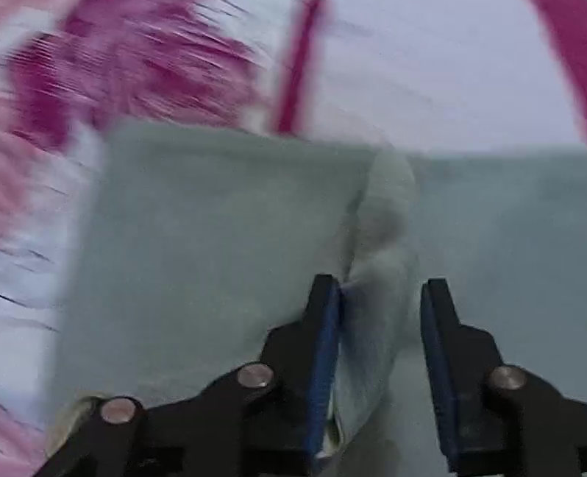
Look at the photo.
What's the camera's distance to the surface at (229,133)?

About 186 mm.

I want to know how far the surface at (560,164) is from the camera.

About 229 mm from the camera.

If I'm looking through this camera, how far away is the surface at (59,344)?

I'd say 134 mm.

For this image, determine the depth of the surface at (248,165).

182 mm, roughly.

